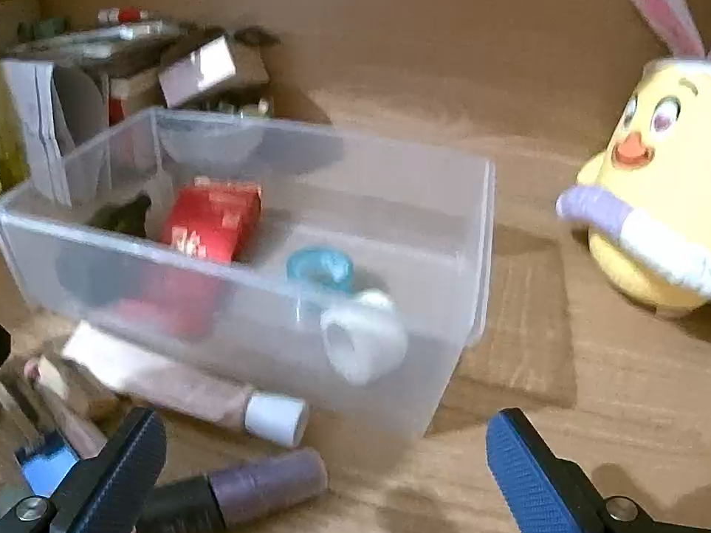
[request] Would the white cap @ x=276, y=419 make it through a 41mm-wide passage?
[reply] yes
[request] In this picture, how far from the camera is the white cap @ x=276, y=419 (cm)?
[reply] The camera is 19cm from the white cap @ x=276, y=419.
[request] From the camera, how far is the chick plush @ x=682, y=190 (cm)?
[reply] The depth is 20cm.
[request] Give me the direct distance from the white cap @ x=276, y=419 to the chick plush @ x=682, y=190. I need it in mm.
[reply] Somewhere around 254mm.
